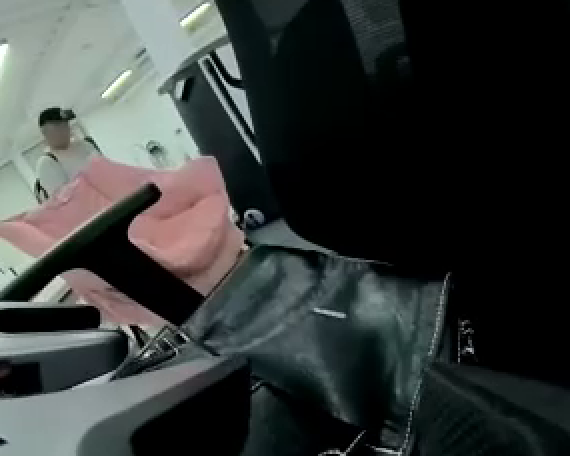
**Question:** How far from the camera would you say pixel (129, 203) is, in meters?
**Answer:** ~0.351 m

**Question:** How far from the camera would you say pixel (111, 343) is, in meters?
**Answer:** ~0.182 m

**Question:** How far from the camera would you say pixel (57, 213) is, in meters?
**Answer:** ~1.103 m

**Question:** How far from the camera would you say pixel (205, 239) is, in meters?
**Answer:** ~1.073 m

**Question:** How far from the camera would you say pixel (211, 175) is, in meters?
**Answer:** ~1.210 m

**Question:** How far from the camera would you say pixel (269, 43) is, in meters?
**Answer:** ~0.334 m

